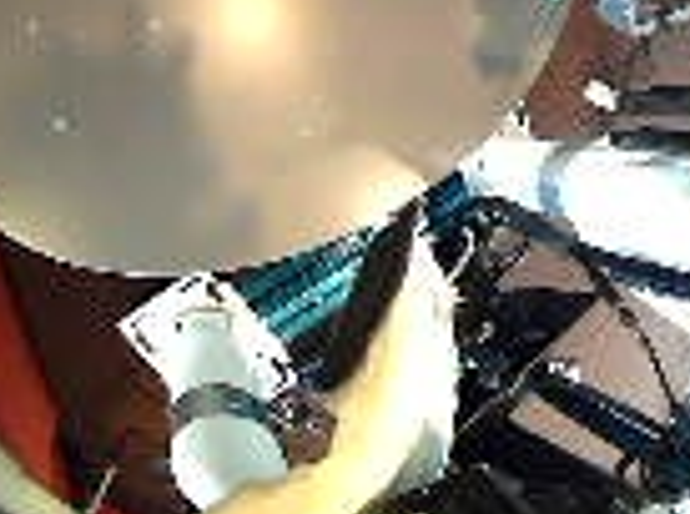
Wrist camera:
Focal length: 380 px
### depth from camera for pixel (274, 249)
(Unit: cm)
39.3cm

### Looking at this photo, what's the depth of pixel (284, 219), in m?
0.385m

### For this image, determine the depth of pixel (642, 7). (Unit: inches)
6.6in

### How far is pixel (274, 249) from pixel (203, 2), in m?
0.225m

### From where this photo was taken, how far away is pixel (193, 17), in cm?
29.5cm

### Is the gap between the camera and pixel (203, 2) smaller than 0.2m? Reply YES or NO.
NO

